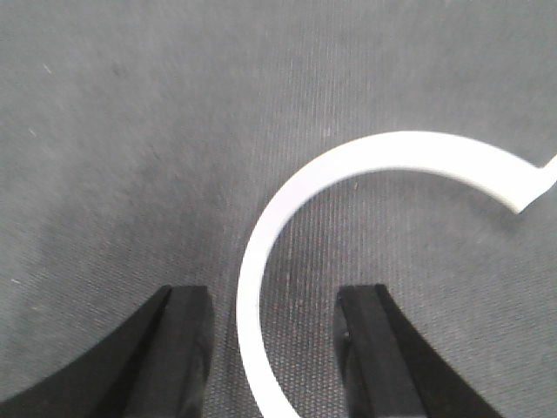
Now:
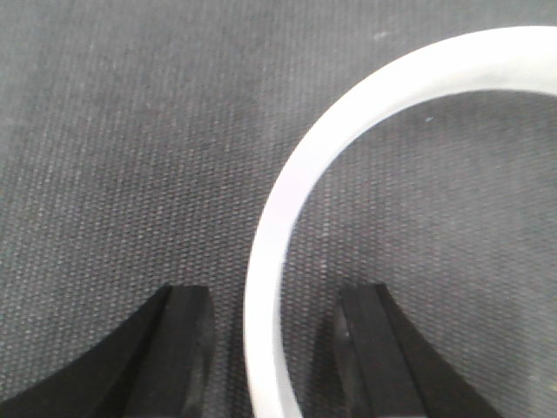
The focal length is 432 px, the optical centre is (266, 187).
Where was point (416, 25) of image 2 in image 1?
[349, 126]
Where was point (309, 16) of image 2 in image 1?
[282, 119]
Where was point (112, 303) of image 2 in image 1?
hidden
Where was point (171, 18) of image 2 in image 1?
[193, 120]
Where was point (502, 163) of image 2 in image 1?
[401, 213]
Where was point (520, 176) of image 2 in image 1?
[411, 221]
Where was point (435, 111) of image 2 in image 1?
[360, 181]
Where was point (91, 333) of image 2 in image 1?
hidden
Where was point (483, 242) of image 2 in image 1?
[388, 262]
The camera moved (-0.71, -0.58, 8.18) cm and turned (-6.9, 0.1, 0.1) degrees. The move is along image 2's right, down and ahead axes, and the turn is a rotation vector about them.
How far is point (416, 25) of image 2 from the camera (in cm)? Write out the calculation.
Match in image 1: (349, 126)
Lens distortion: small
Without the rotation = (349, 126) rotated by (6.9, -0.1, -0.1) degrees = (350, 72)
Disparity in x = 350 - 416 = -66 px
Pixels from centre = 350 - 266 = 84 px
Depth = (focal length * move right - pixels from centre * move ahead) / disparity = (432 * (-0.71) - 84 * 8.18) / (-66) = (-306.72 - 687.12) / (-66) = -993.84 / (-66) = 15.1 cm
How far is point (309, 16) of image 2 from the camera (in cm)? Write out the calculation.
Match in image 1: (282, 119)
Lens distortion: small
Without the rotation = (282, 119) rotated by (6.9, -0.1, -0.1) degrees = (281, 64)
Disparity in y = 64 - 16 = 48 px
Pixels from centre = 64 - 187 = -123 px
Depth = (focal length * move down - pixels from centre * move ahead) / disparity = (432 * (-0.58) - (-123) * 8.18) / 48 = (-250.56 - (-1006.14)) / 48 = 755.58 / 48 = 15.7 cm
